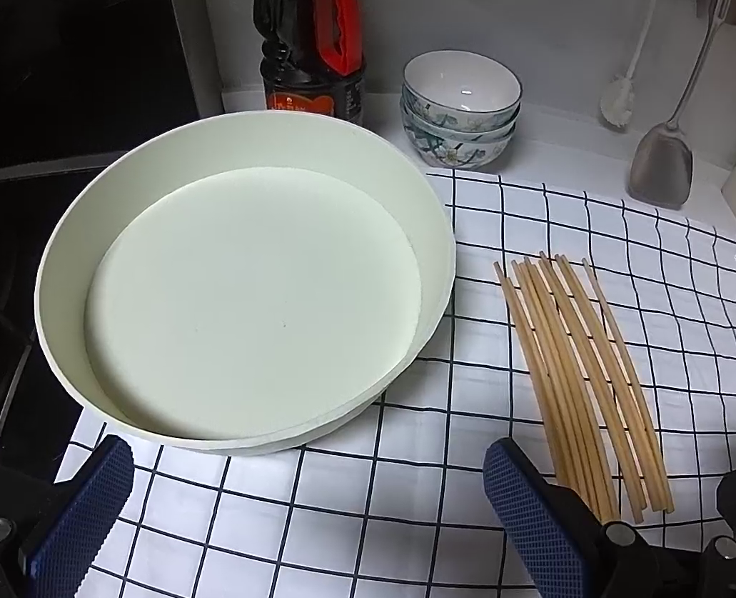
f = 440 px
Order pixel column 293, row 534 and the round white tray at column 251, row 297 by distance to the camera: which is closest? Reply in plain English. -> Should be pixel column 293, row 534.
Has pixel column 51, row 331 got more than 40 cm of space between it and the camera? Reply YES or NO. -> NO.
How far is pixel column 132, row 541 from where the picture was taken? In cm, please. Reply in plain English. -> Somewhere near 22 cm.
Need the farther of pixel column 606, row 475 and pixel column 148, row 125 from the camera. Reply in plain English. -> Pixel column 148, row 125, by depth.
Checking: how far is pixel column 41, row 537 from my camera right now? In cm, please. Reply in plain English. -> It's about 6 cm away.
